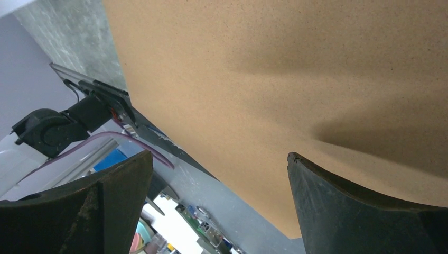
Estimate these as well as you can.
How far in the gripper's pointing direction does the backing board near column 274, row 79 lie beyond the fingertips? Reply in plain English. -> In the gripper's forward direction, the gap from the tips to the backing board near column 274, row 79 measures 0.035 metres.
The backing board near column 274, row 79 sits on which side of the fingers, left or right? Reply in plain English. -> Compared with the jaws, the backing board near column 274, row 79 is off to the right.
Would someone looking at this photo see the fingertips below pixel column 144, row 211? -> No.
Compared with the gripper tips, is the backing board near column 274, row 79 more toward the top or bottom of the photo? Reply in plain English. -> The backing board near column 274, row 79 is closer to the top edge than the gripper tips.
